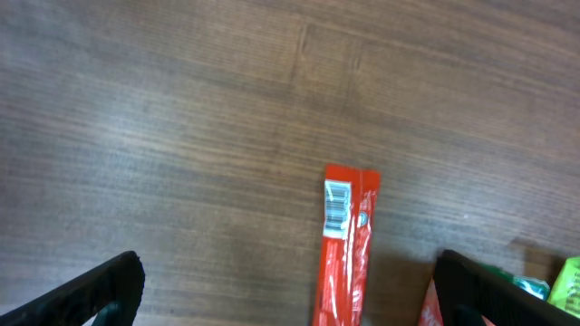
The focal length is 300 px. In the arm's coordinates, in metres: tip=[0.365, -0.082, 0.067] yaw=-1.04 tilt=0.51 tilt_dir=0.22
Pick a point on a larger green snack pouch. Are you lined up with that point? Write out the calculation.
Larger green snack pouch: pixel (565, 295)
Spot straight below the gripper: (266, 225)
Gap right in the image ≈ 0.195 m
Gap up in the image ≈ -0.047 m
Image right, in the arm's axes = (cos(yaw), sin(yaw)) = (cos(-1.04), sin(-1.04)) = (0.506, -0.862)
Image up, in the arm's axes = (-sin(yaw), cos(yaw)) = (0.862, 0.506)
Move = gap right * image right + gap up * image up = 0.195 * (0.506, -0.862) + (-0.047) * (0.862, 0.506) = (0.058, -0.192) m
New position = tip + move = (0.365, -0.082) + (0.058, -0.192) = (0.423, -0.274) m
Length of the move = sqrt(0.058^2 + (-0.192)^2) = 0.201 m
Lined up (within 0.02 m)? 0.201 >= 0.02, so no
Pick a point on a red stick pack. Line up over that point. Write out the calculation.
Red stick pack: pixel (351, 184)
Spot straight below the gripper: (266, 225)
Gap right in the image ≈ 0.050 m
Gap up in the image ≈ 0.025 m
Image right, in the arm's axes = (cos(yaw), sin(yaw)) = (cos(-1.04), sin(-1.04)) = (0.506, -0.862)
Image up, in the arm's axes = (-sin(yaw), cos(yaw)) = (0.862, 0.506)
Move = gap right * image right + gap up * image up = 0.050 * (0.506, -0.862) + 0.025 * (0.862, 0.506) = (0.047, -0.030) m
New position = tip + move = (0.365, -0.082) + (0.047, -0.030) = (0.412, -0.112) m
Length of the move = sqrt(0.047^2 + (-0.030)^2) = 0.056 m
Already lined up (within 0.02 m)? 0.056 >= 0.02, so no
